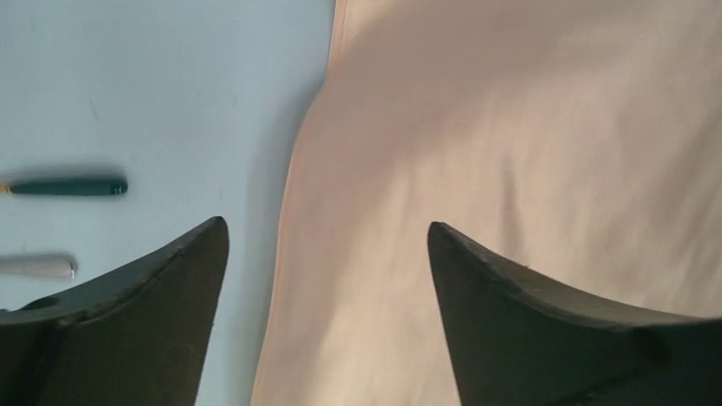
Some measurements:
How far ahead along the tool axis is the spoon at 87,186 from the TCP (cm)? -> 10.3 cm.
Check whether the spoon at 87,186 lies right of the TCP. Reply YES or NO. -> NO.
